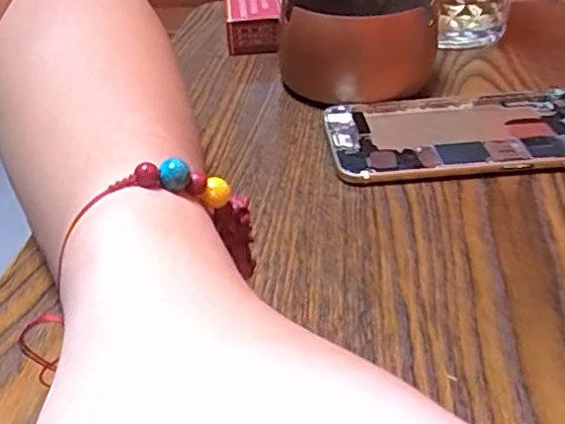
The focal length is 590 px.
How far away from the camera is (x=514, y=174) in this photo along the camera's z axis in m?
0.262

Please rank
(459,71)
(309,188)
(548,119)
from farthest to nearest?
(459,71), (548,119), (309,188)

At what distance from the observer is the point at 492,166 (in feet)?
0.864

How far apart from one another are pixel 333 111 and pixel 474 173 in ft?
0.267

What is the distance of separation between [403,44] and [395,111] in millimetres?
41

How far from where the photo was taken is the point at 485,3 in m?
0.367

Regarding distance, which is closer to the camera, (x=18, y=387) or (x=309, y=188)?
(x=18, y=387)

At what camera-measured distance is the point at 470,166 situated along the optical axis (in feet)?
0.857

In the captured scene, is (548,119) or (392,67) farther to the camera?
(392,67)

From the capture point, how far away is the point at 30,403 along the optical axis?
0.175 m

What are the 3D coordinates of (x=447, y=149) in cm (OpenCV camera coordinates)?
(7.5, -2.9, 27.2)

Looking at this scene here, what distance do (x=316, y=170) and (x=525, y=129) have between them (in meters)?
0.106

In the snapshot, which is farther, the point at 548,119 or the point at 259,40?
the point at 259,40

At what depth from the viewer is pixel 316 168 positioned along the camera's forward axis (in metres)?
0.272

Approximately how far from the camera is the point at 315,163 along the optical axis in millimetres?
277

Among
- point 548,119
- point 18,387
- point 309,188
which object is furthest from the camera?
point 548,119

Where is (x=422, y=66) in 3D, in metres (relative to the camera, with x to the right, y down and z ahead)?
(0.082, -0.086, 0.349)

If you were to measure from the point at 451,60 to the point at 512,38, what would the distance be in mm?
55

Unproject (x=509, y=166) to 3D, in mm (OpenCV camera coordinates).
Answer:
(100, -20, 264)

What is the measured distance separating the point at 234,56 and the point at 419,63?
0.117 m

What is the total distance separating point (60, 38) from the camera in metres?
0.232

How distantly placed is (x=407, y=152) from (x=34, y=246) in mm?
165

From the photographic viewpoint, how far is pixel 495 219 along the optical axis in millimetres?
239
